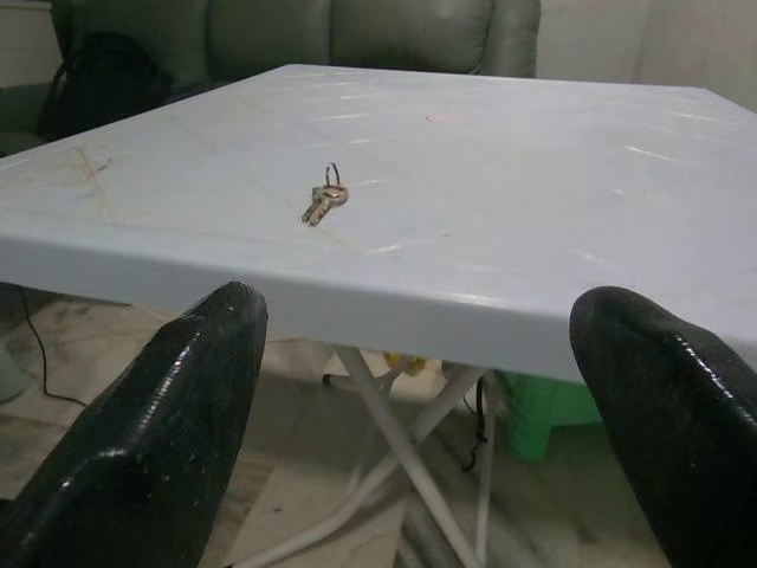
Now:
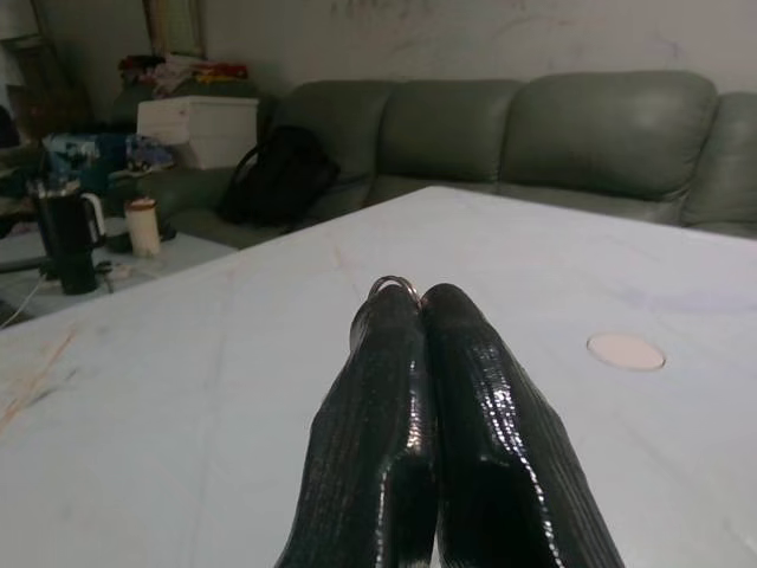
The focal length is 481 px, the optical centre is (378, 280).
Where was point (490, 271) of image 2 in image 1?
[357, 99]
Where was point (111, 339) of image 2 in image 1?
[106, 146]
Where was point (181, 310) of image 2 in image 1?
[145, 132]
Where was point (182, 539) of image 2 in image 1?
[249, 184]
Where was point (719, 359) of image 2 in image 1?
[496, 116]
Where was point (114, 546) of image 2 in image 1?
[214, 190]
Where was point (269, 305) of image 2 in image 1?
[211, 125]
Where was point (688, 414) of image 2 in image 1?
[482, 132]
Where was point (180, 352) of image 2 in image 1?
[168, 145]
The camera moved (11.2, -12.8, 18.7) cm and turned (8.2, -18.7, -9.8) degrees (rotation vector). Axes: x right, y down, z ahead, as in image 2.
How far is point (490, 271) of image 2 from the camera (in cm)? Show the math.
Match in image 1: (357, 99)
Lens distortion: small
Without the rotation = (357, 99) rotated by (-8.2, 18.7, 9.8) degrees = (541, 180)
Disparity in y = 180 - 271 = -91 px
Pixels from centre = 180 - 280 = -100 px
Depth = (focal length · move down - pixels from centre · move ahead) / disparity = (481 · (-12.8) - (-100) · 18.7) / (-91) = (-6156.8 - (-1870)) / (-91) = -4286.8 / (-91) = 47.1 cm
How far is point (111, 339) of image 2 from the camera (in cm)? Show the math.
Match in image 1: (106, 146)
Lens distortion: small
Without the rotation = (106, 146) rotated by (-8.2, 18.7, 9.8) degrees = (308, 203)
Disparity in x = 308 - 111 = 197 px
Pixels from centre = 308 - 378 = -70 px
Depth = (focal length · move right - pixels from centre · move ahead) / disparity = (481 · 11.2 - (-70) · 18.7) / 197 = (5387.2 - (-1309)) / 197 = 6696.2 / 197 = 34.0 cm
